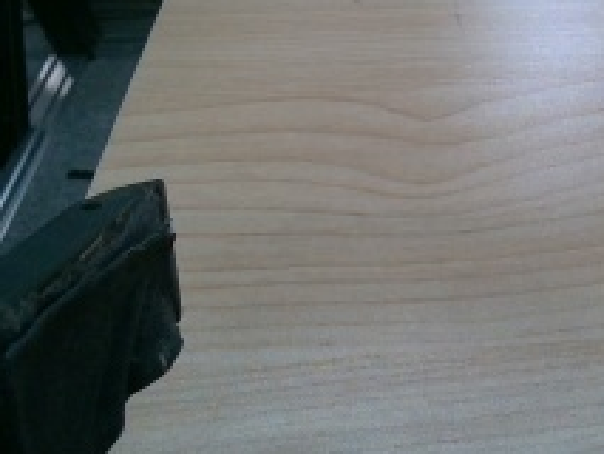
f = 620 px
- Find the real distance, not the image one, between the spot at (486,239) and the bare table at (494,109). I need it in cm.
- 5 centimeters
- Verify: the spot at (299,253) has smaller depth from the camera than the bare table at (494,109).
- yes
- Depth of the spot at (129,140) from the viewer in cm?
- 17 centimeters
